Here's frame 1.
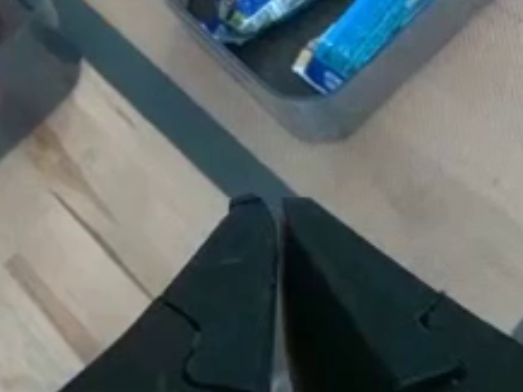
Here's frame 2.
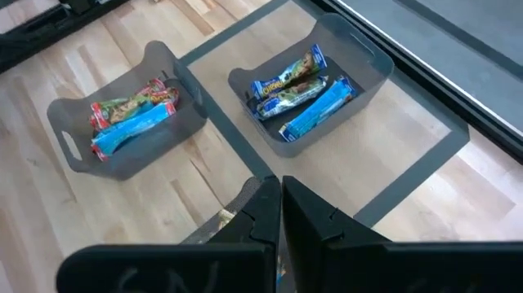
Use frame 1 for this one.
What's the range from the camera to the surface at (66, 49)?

The range from the camera to the surface at (66, 49) is 411 mm.

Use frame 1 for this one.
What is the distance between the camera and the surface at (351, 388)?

Measured from the camera, the surface at (351, 388) is 77 mm away.

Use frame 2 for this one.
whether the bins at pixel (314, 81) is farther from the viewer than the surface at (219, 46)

No

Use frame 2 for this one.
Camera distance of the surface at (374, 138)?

Measured from the camera, the surface at (374, 138) is 397 mm away.

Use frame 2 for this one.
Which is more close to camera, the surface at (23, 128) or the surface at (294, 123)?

Looking at the surface at (23, 128) and the surface at (294, 123), the camera sits closer to the surface at (294, 123).

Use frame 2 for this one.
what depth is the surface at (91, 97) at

The surface at (91, 97) lies at roughly 410 mm from the camera.

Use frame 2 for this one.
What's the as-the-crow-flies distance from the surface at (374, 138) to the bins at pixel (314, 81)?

A string stretched from the surface at (374, 138) to the bins at pixel (314, 81) would measure 125 mm.

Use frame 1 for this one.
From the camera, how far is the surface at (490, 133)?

From where the picture was taken, the surface at (490, 133) is about 388 mm away.

